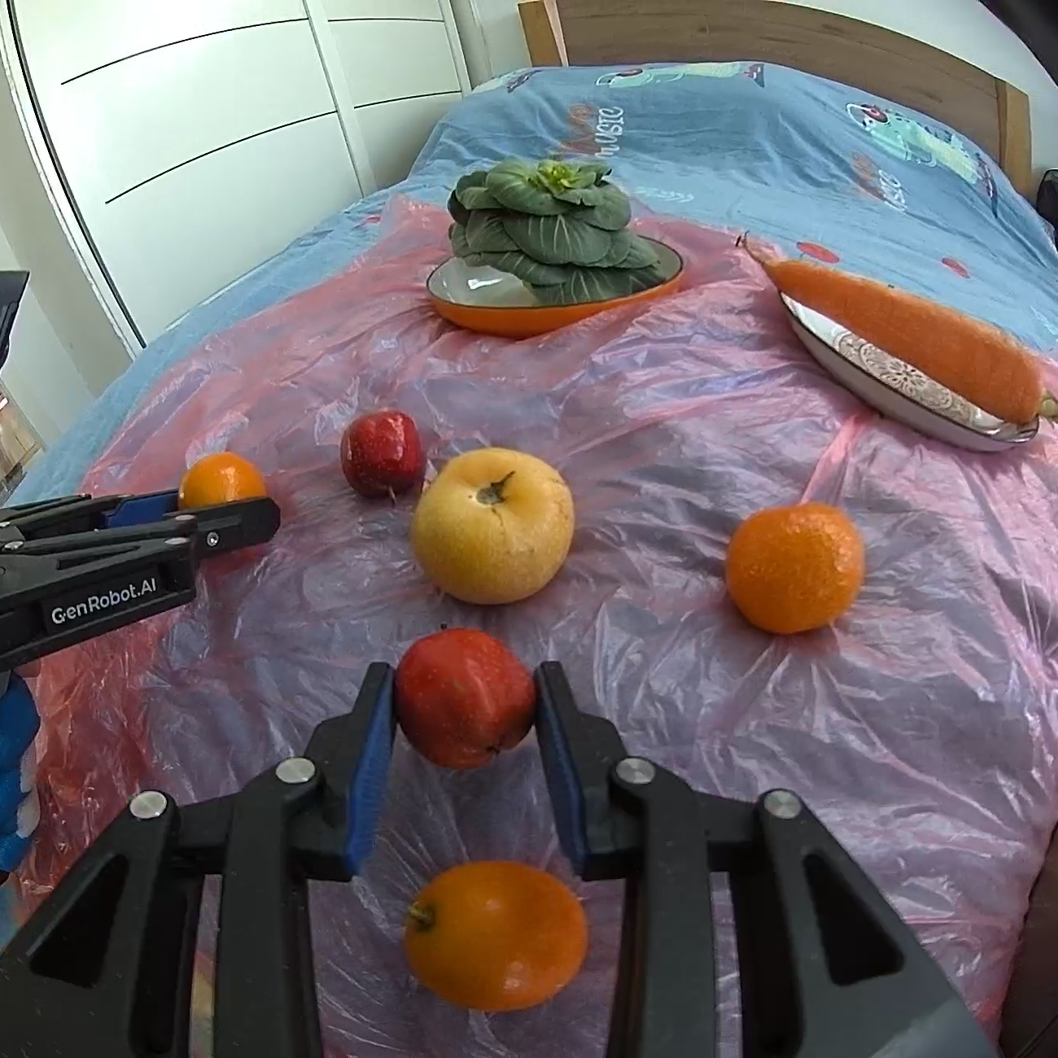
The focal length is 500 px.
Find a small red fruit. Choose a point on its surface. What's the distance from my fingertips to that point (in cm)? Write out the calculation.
Where the fingertips would meet: pixel (467, 684), depth ≈ 12.9 cm
Small red fruit: pixel (464, 698), depth ≈ 10.7 cm
Ahead = object depth − fingertip depth = 10.7 − 12.9 = -2.2 cm
Right of the fingertips ≈ -0.1 cm
Down from the fingertips ≈ -0.3 cm
Straight-line distance = √(ahead² + right² + down²) = √((-2.2)² + (-0.1)² + (-0.3)²) = 2.2 cm
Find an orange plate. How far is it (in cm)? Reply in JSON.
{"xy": [478, 314], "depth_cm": 26.0}
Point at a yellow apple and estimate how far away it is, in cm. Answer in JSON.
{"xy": [492, 526], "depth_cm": 14.8}
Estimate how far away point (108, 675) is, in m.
0.161
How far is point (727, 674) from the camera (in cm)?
12.5
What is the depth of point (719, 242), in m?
0.266
